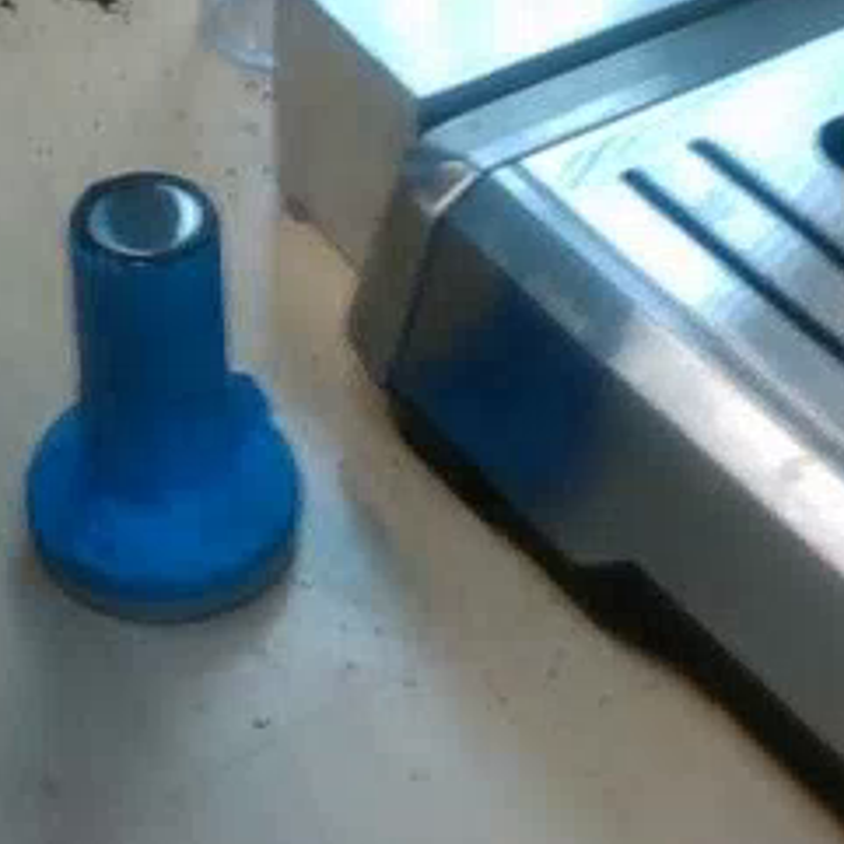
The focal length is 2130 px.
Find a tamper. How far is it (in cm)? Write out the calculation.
Position in the image: (162, 443)
Endpoints: (162, 173), (162, 621)
Span in the image = 621 - 173 = 448 px
Real span: about 7.7 cm
Distance from the camera = focal length * real span / span in the image = 2130 * 7.7 / 448 = 36.6 cm
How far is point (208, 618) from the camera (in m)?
0.380
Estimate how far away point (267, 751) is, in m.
0.361
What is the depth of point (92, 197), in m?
0.345
